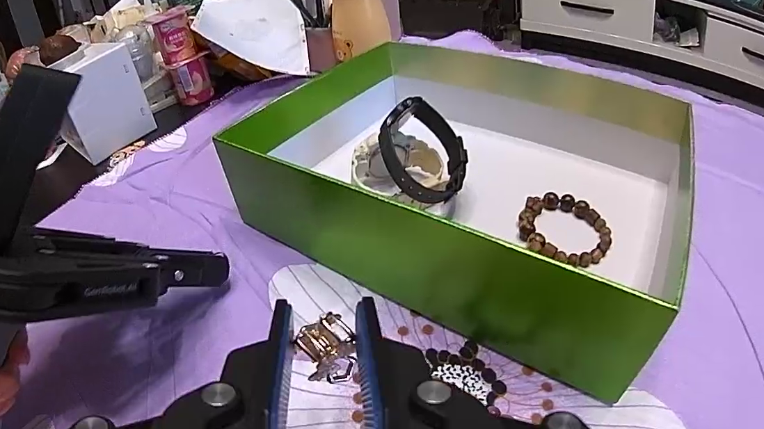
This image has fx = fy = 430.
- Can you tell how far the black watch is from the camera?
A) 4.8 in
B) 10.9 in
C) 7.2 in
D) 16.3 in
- B
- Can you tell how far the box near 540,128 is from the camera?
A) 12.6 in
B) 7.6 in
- A
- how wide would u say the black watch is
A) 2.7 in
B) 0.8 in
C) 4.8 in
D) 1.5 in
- A
